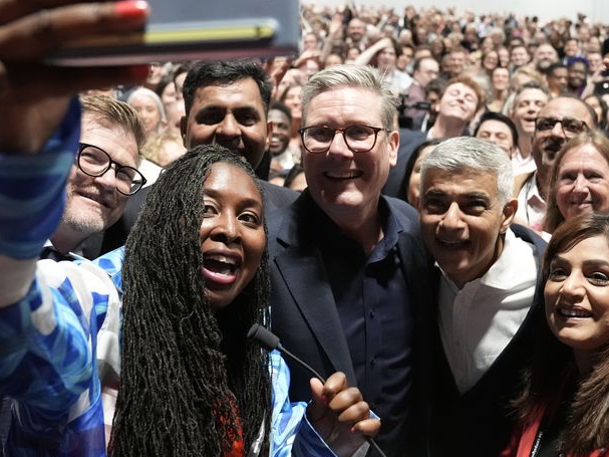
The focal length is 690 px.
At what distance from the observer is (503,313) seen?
1994mm

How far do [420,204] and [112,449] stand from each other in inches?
44.9

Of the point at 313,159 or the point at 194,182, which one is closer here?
the point at 194,182

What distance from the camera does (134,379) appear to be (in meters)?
1.28

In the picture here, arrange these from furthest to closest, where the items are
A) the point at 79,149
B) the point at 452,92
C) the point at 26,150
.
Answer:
the point at 452,92, the point at 79,149, the point at 26,150

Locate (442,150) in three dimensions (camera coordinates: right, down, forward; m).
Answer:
(0.40, -0.23, 1.97)

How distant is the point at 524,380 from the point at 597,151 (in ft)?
3.61

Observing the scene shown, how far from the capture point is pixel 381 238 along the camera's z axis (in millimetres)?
2141

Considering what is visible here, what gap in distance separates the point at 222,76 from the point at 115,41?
73.8 inches

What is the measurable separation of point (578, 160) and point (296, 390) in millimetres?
1423

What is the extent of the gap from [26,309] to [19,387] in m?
0.12

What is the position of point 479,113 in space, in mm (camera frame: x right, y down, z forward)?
(1319, -864, 5106)

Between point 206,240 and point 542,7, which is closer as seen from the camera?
point 206,240

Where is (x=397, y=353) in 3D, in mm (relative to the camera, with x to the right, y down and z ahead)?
(278, 369, 2041)

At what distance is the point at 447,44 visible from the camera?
10181 mm

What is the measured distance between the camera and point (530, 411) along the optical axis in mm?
1787

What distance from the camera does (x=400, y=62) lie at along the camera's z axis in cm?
952

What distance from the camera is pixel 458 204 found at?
1.95m

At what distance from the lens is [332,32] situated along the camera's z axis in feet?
31.8

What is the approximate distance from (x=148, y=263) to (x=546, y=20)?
19255 mm

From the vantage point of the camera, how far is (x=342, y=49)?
10151 mm

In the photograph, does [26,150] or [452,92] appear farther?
[452,92]

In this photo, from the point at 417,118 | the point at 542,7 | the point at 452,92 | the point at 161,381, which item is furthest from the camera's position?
the point at 542,7
